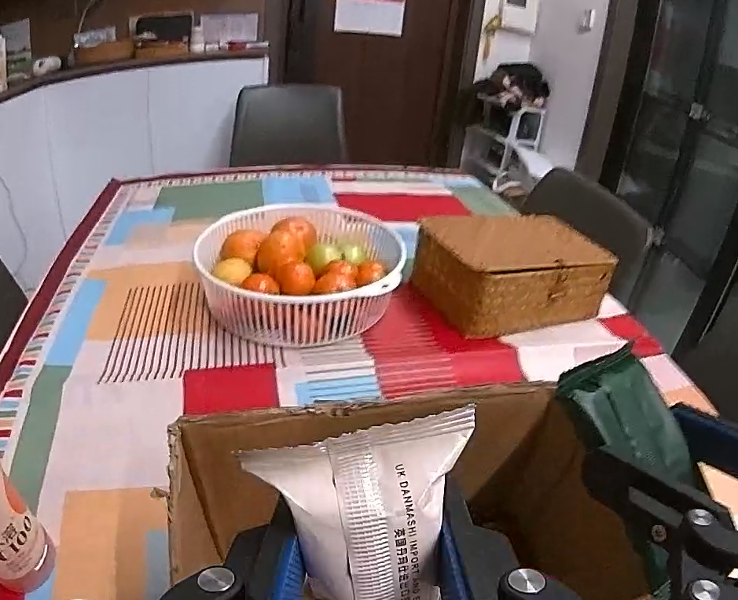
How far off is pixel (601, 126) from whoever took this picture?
~1.73 m
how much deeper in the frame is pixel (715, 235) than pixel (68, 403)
~0.90 m
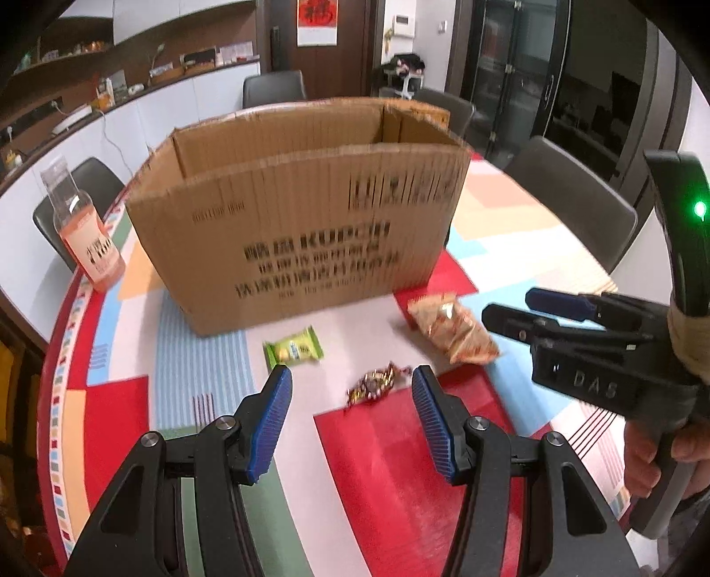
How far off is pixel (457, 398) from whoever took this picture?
~0.09 m
